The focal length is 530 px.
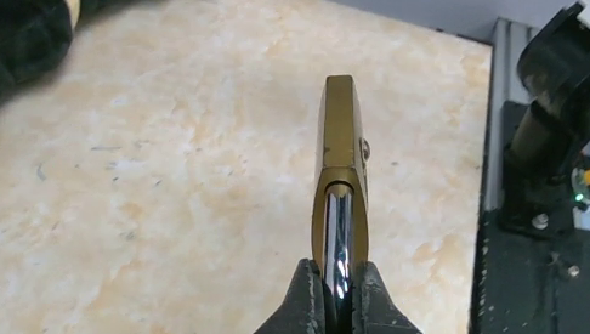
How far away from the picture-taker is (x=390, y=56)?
0.639 m

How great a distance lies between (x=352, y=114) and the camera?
167mm

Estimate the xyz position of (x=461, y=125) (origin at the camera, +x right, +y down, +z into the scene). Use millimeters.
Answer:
(181, -44, 556)

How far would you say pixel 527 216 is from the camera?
452mm

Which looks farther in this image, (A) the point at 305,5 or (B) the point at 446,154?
(A) the point at 305,5

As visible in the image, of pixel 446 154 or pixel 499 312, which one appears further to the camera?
pixel 446 154

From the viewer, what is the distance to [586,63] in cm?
39.5

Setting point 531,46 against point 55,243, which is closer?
point 55,243

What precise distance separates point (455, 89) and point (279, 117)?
221mm

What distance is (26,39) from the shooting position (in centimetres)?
48.3

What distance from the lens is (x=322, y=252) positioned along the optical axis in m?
0.135

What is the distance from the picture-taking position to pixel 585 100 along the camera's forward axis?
403mm

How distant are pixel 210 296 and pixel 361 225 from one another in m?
0.257

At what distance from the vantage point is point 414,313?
14.98 inches

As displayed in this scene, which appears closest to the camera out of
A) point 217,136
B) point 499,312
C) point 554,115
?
point 499,312

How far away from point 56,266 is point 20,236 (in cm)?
4.1

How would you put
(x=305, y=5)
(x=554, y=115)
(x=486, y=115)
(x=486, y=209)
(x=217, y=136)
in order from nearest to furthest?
1. (x=554, y=115)
2. (x=486, y=209)
3. (x=217, y=136)
4. (x=486, y=115)
5. (x=305, y=5)

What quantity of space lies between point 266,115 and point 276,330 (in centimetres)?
43.9

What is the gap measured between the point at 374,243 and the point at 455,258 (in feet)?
0.229

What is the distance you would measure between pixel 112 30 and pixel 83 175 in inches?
8.80

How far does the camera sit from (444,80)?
2.020ft

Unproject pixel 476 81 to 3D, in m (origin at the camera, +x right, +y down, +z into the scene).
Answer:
(0.220, -0.102, 0.625)

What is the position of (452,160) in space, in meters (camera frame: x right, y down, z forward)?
(0.157, -0.006, 0.514)
